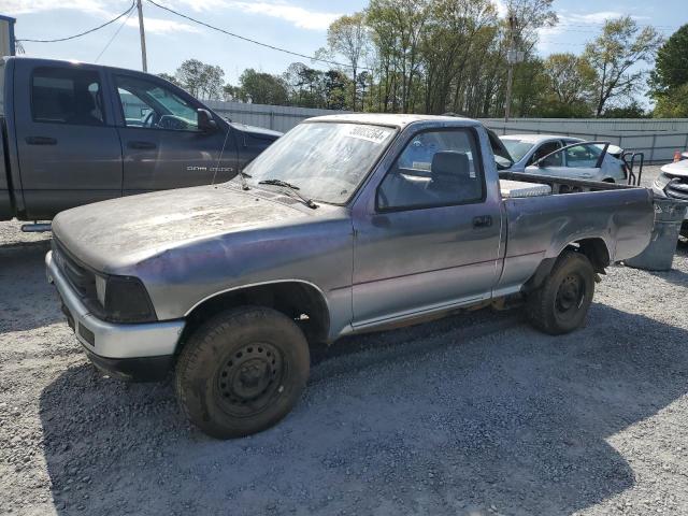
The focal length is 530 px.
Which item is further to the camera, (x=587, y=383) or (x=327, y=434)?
(x=587, y=383)

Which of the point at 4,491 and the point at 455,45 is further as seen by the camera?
the point at 455,45

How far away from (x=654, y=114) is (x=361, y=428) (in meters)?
60.2

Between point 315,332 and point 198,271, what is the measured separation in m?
0.98

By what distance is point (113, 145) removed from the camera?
19.0ft

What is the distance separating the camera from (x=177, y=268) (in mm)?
2621

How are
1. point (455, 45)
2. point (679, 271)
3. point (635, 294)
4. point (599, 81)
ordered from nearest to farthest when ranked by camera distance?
point (635, 294)
point (679, 271)
point (455, 45)
point (599, 81)

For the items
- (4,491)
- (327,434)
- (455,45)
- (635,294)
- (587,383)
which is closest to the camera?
(4,491)

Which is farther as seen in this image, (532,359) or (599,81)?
(599,81)

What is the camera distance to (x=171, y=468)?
9.24 feet

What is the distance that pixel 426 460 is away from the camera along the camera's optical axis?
2975 millimetres

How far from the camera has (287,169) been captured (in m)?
3.81

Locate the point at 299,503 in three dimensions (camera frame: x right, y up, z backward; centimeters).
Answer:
(-22, -121, -261)

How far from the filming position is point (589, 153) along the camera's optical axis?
34.7ft

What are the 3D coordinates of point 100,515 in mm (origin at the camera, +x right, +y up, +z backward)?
(-1137, -1202, -2469)

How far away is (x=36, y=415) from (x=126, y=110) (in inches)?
151

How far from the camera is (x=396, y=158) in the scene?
3438mm

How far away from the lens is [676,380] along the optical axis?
4141 mm

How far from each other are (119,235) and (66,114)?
140 inches

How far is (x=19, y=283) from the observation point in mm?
5453

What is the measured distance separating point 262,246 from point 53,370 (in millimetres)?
2011

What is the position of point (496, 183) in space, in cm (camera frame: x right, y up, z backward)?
(114, 56, -395)

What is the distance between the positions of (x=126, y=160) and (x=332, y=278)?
3.78 m
